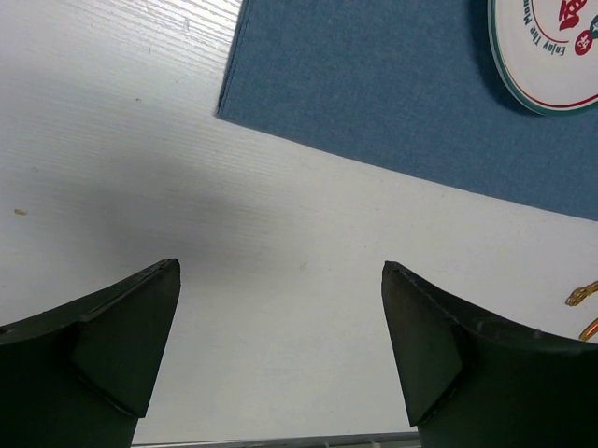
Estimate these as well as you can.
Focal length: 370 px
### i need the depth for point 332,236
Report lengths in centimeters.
Maybe 30.3 cm.

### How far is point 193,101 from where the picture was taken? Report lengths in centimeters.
I'd estimate 23.0 cm.

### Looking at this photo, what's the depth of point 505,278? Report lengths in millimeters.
Roughly 393 mm.

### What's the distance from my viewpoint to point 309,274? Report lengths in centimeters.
That's 31.2 cm.

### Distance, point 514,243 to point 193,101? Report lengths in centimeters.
I'd say 33.9 cm.

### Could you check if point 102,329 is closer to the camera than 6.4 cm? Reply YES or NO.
NO.

